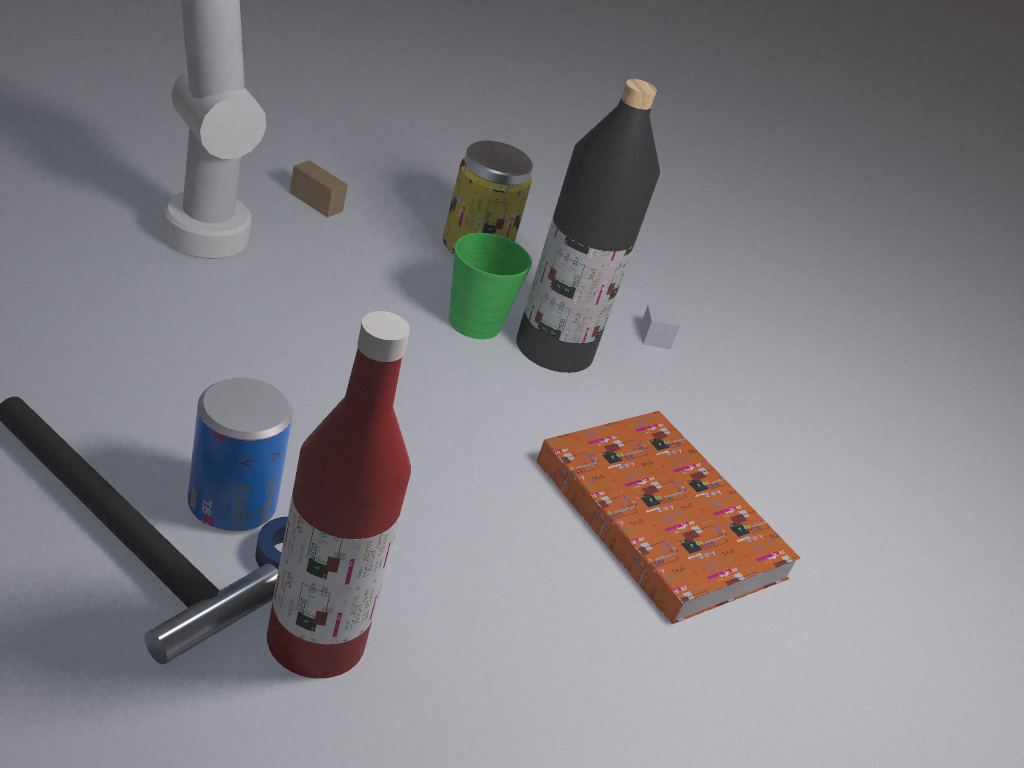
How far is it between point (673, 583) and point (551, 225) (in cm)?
39.4

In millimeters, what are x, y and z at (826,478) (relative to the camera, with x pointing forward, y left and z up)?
(1235, -326, -98)

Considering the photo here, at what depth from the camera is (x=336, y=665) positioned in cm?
88.3

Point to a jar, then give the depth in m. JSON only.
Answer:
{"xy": [489, 192], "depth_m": 1.330}

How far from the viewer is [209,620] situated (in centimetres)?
87.5

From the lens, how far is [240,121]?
1191mm

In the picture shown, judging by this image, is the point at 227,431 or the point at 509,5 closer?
the point at 227,431

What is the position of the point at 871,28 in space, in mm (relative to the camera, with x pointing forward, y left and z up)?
(2516, -760, 751)

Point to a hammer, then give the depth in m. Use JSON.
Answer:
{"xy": [144, 543], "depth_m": 0.917}

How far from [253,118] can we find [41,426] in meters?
0.391

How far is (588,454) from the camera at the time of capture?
112.5cm

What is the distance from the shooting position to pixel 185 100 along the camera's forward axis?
3.916ft

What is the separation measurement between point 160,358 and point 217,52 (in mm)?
299

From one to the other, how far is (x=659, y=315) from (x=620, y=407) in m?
0.151

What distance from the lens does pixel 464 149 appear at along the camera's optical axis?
1620 mm

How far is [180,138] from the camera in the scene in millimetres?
1458

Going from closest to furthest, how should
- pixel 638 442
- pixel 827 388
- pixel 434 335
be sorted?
1. pixel 638 442
2. pixel 434 335
3. pixel 827 388

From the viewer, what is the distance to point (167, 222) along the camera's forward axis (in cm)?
126.1
